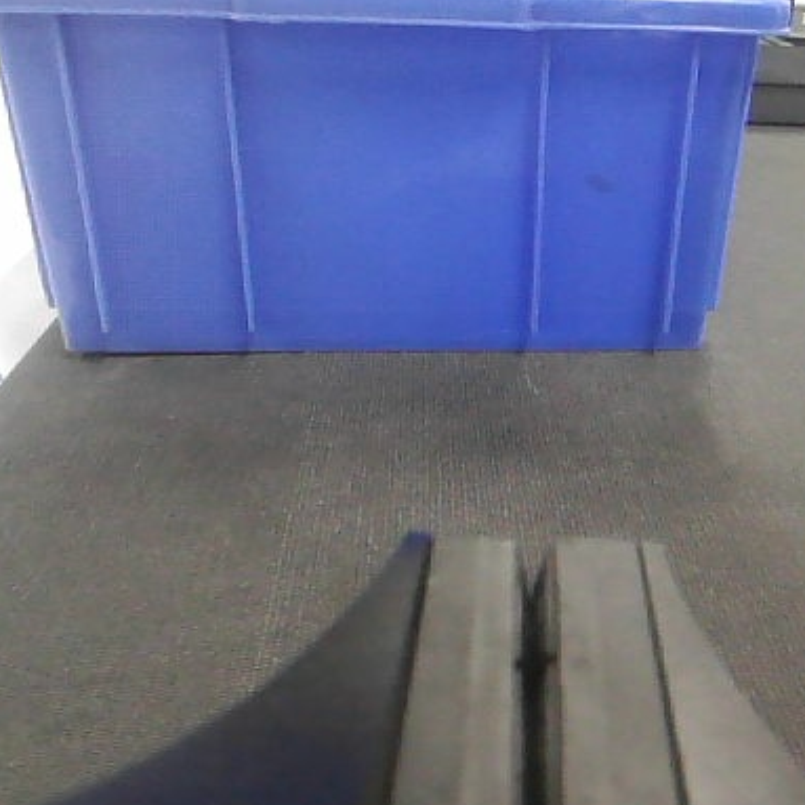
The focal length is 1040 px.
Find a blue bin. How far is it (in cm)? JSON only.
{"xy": [368, 160], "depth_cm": 45.9}
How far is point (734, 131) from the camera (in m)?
0.478
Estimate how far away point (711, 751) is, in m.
0.083
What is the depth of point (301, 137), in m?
0.448
